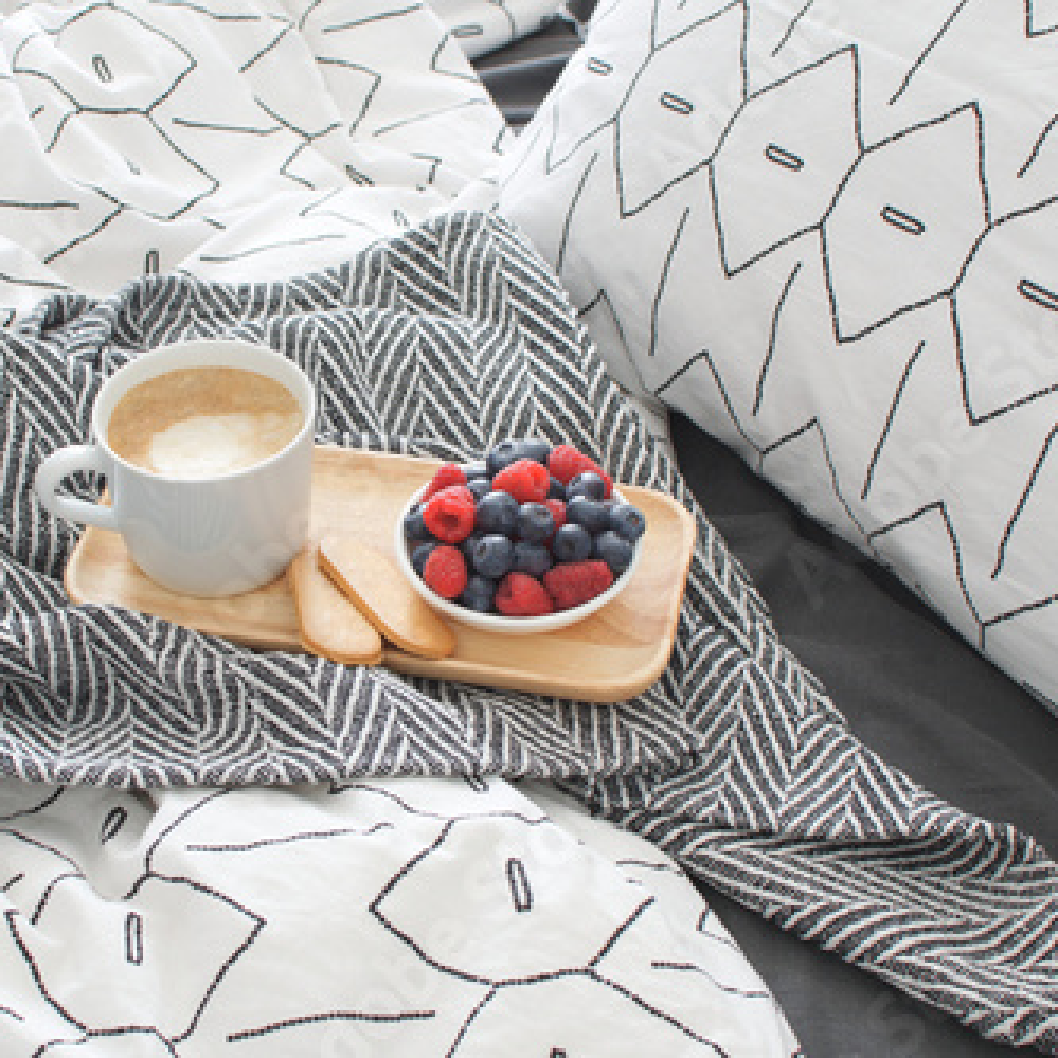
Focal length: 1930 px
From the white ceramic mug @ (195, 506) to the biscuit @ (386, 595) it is 3.5 inches.
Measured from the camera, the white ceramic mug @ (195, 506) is 29.9 inches away.
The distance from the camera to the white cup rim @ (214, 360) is 32.4 inches.
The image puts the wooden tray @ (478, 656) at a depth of 30.8 inches.
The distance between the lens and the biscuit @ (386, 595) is 30.9 inches.
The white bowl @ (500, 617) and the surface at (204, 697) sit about 4.8 inches from each other.
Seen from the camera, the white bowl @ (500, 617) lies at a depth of 30.3 inches.
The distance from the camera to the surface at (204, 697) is 29.9 inches.
